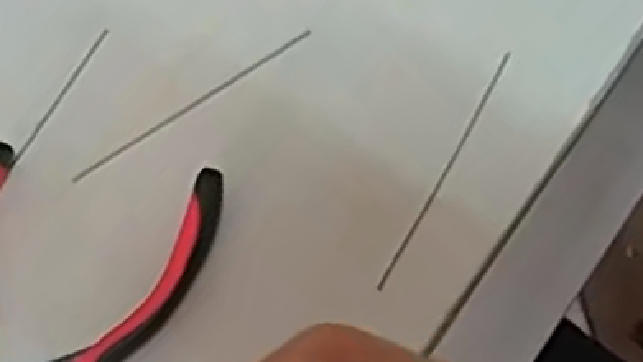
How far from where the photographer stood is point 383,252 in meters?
0.381

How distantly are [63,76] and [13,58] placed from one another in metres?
0.020

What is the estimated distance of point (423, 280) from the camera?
37.5cm

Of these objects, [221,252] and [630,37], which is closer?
[221,252]

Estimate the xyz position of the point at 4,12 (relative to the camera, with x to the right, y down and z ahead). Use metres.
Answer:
(-0.115, -0.062, 0.405)

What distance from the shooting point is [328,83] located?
404 millimetres

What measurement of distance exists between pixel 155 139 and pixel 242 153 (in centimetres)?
3.1

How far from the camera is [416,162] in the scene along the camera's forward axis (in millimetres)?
393

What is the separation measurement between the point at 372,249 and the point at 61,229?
0.106m

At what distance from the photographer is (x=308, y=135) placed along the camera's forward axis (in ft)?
1.301

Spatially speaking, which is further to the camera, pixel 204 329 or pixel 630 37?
pixel 630 37

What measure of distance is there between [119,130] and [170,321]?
0.241ft

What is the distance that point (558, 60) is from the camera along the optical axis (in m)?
0.409

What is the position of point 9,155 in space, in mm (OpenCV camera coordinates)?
(-106, -9, 376)

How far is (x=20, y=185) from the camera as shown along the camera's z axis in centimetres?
38.1

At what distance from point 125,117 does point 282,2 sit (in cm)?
7.1

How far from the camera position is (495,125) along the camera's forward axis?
1.306ft

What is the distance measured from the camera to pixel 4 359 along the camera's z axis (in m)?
0.359

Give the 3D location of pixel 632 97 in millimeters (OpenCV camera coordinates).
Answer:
(107, -28, 408)
